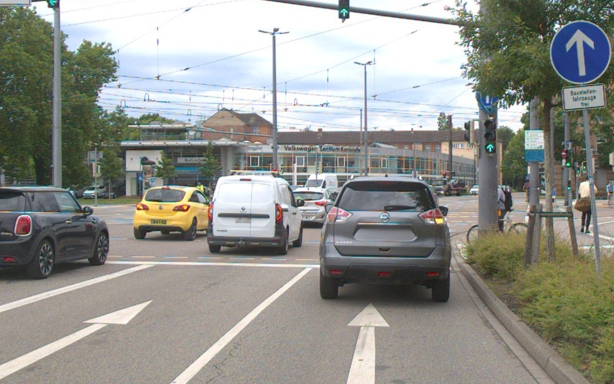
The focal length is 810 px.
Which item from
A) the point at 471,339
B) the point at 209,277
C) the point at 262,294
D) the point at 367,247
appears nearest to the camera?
the point at 471,339

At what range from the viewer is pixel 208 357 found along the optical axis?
24.0ft

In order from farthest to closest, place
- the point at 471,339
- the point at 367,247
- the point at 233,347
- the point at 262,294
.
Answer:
the point at 262,294
the point at 367,247
the point at 471,339
the point at 233,347

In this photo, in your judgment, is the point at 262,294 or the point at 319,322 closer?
the point at 319,322

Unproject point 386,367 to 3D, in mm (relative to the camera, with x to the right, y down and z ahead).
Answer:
(689, 1435, 6983)

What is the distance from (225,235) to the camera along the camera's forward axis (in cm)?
1814

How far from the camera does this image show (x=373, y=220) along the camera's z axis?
1037 cm

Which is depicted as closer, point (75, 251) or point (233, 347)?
point (233, 347)

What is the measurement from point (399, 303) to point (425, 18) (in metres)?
10.6

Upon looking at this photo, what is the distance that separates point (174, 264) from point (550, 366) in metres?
10.2

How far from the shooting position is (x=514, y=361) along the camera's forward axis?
7277 millimetres

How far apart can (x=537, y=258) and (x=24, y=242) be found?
7.58m

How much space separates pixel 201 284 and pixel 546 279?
592 cm

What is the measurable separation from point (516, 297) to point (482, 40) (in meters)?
3.78

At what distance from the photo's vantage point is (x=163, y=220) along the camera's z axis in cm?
2248

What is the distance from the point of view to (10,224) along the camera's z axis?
12.4 meters

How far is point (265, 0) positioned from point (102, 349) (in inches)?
529

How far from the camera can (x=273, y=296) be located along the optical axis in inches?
457

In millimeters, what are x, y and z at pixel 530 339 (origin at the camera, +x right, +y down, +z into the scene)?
(2246, 1422, 8089)

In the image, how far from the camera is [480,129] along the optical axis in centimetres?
1987

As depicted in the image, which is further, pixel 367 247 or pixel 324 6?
pixel 324 6

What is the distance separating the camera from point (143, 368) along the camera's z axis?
272 inches

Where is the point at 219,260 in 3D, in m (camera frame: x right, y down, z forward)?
(-1.81, 1.36, 17.02)
